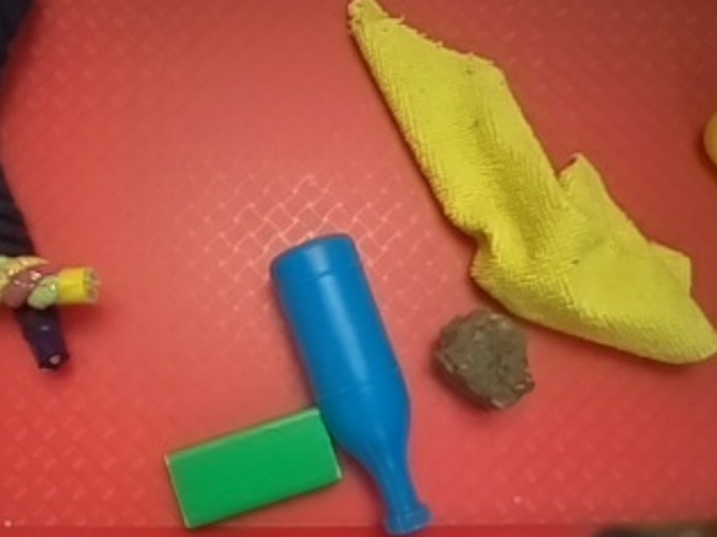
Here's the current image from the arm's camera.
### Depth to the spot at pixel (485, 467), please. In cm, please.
27.7 cm.

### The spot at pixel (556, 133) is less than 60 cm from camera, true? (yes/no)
Yes.

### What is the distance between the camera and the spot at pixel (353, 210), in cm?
29.5 cm.

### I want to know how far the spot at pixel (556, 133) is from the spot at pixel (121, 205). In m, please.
0.171 m.

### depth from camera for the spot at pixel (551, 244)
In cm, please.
28.0 cm.

